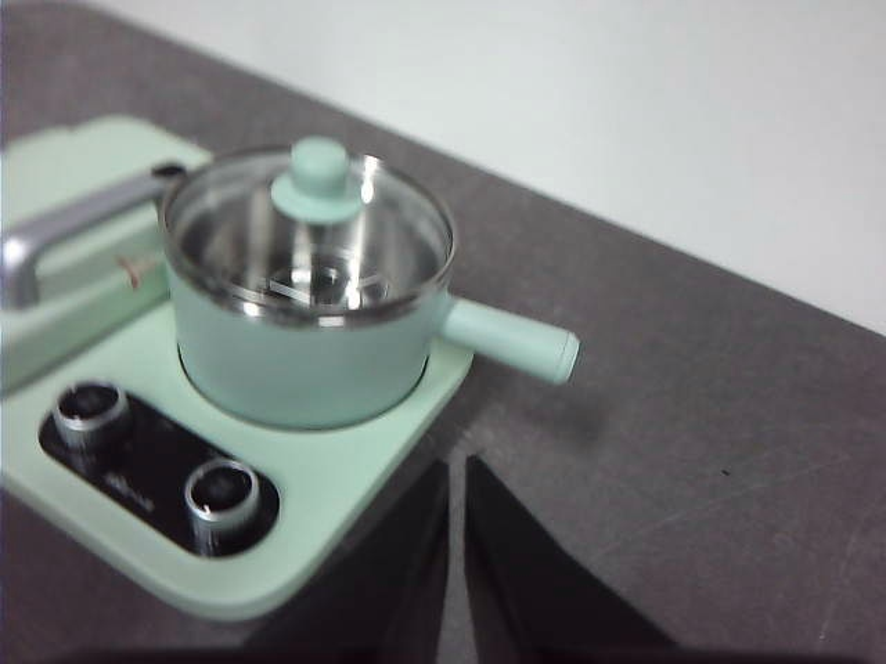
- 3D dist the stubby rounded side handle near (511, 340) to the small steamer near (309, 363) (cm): 11.2
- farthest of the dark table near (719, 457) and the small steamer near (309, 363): dark table
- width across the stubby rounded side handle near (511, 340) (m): 0.029
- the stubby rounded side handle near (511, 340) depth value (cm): 35.2
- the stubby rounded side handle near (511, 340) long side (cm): 7.6
